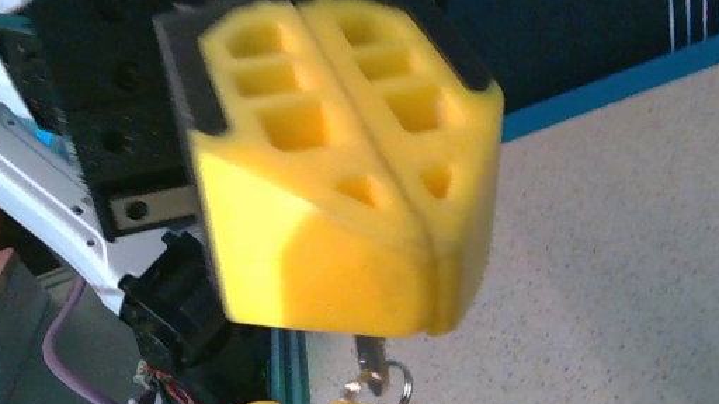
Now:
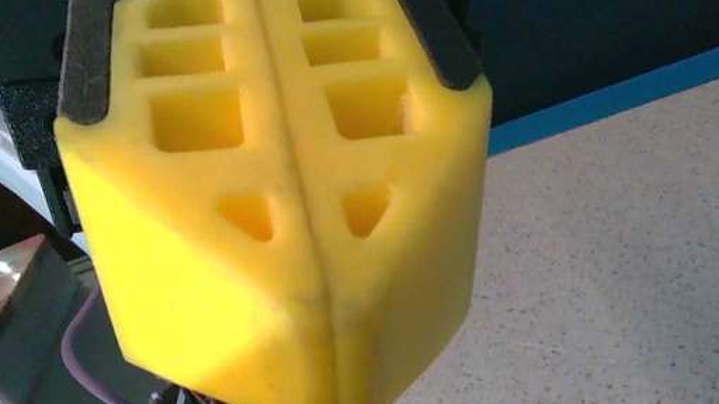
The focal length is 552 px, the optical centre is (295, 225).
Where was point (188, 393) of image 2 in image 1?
[166, 397]
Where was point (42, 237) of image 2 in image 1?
[10, 252]
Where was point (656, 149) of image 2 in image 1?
[601, 152]
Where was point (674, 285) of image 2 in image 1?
[621, 275]
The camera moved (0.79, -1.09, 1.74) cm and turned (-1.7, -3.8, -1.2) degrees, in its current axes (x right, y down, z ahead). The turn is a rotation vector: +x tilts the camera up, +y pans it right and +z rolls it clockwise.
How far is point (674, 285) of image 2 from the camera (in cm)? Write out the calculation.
Match in image 1: (621, 275)
Lens distortion: small
With the camera's turn undone = (621, 275) rotated by (1.7, 3.8, 1.2) degrees = (671, 268)
Disparity in y = 268 − 285 = -17 px
Pixels from centre = 268 − 225 = 43 px
Depth = (focal length × move down − pixels from centre × move ahead) / disparity = (552 × (-1.09) − 43 × 1.74) / (-17) = (-601.68 − 74.82) / (-17) = -676.5 / (-17) = 39.8 cm
